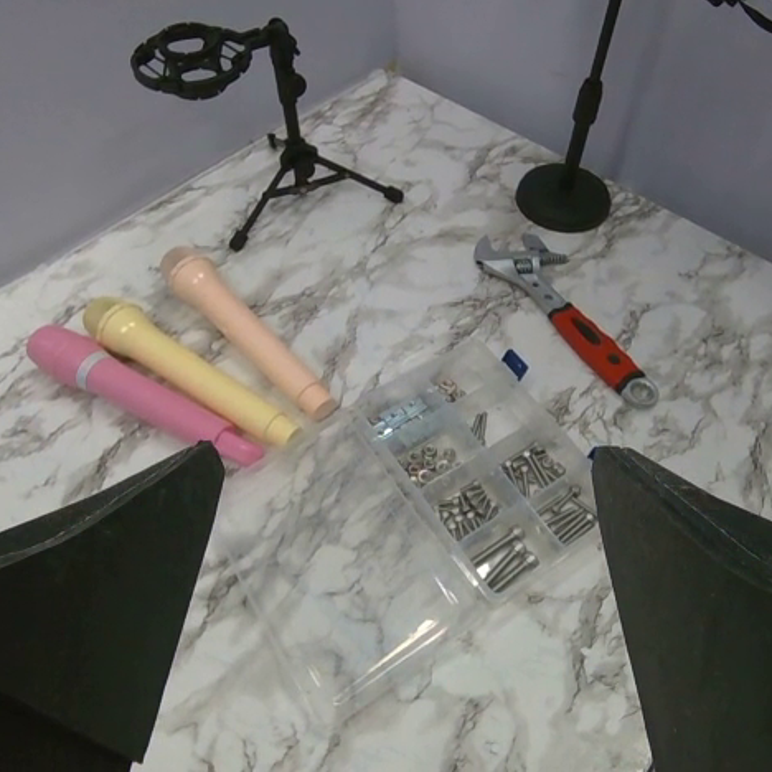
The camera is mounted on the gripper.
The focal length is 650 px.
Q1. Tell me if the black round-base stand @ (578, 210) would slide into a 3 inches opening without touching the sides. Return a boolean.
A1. false

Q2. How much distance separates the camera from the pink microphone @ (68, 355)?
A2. 21.7 inches

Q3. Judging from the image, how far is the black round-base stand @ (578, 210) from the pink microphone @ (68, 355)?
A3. 21.2 inches

